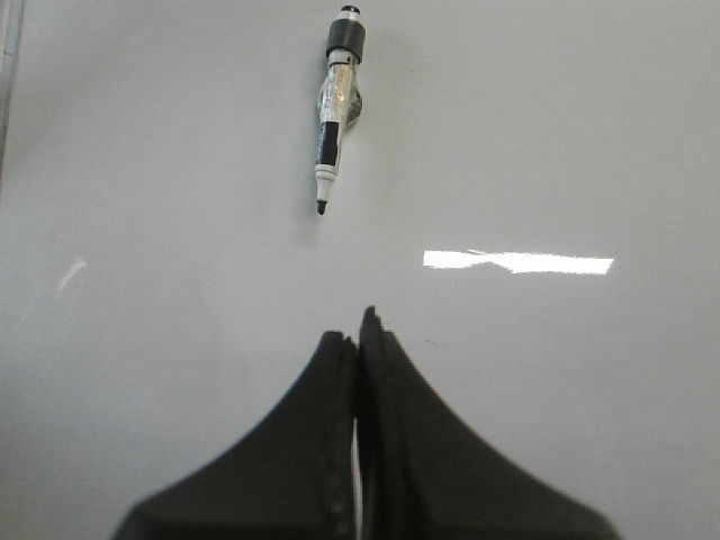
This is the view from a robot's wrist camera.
camera depth of the surface at (x=252, y=62) ... 15 inches
distance camera to the surface at (x=339, y=66) ... 14 inches
shallower of the surface at (x=361, y=505) and the surface at (x=5, y=144) ... the surface at (x=361, y=505)
